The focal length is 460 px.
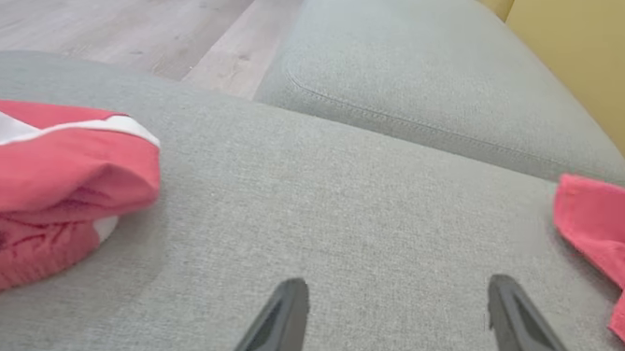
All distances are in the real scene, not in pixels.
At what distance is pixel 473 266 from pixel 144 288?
0.587 feet

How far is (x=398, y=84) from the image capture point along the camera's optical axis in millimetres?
615

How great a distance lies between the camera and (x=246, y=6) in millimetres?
2032

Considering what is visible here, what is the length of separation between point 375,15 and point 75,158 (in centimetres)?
73.9

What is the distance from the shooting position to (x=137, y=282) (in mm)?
216

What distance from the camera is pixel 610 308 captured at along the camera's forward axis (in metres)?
0.252

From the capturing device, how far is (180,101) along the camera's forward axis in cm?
39.6

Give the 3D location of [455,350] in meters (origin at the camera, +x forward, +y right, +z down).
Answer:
(0.207, 0.069, 0.085)

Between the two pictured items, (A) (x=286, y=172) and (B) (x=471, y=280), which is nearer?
(B) (x=471, y=280)

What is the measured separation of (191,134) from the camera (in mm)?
343

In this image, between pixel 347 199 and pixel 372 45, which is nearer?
pixel 347 199

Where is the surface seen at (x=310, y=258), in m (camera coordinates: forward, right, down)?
(0.247, -0.001, 0.044)

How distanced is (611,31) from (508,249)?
81.4 cm

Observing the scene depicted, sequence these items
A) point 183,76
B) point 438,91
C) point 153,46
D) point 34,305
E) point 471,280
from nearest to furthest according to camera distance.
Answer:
point 34,305 < point 471,280 < point 438,91 < point 183,76 < point 153,46

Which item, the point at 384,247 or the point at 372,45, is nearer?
the point at 384,247

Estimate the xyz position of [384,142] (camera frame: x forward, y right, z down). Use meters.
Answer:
(0.418, 0.065, -0.030)

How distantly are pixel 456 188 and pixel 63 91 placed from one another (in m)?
0.297

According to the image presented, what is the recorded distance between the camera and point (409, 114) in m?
0.583

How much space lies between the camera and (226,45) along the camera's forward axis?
5.283 ft

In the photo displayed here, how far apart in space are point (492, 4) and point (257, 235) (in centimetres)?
162.4

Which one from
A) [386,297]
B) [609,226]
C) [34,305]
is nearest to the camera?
[34,305]

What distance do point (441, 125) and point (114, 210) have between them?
1.468 ft

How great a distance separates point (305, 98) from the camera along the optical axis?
587 millimetres
